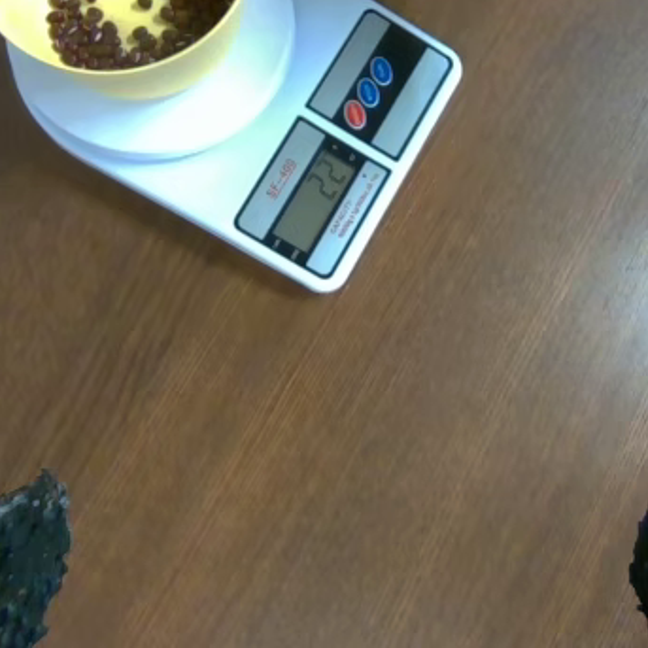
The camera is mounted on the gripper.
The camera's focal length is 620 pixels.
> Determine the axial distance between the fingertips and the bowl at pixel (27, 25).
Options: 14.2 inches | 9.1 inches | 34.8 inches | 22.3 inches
9.1 inches
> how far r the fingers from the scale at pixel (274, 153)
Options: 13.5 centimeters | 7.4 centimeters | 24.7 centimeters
24.7 centimeters
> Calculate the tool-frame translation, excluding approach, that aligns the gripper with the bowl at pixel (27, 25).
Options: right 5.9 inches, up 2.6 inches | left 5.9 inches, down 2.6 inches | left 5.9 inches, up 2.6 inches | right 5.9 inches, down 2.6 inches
left 5.9 inches, up 2.6 inches
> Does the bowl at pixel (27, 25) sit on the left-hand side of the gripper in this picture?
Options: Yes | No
Yes
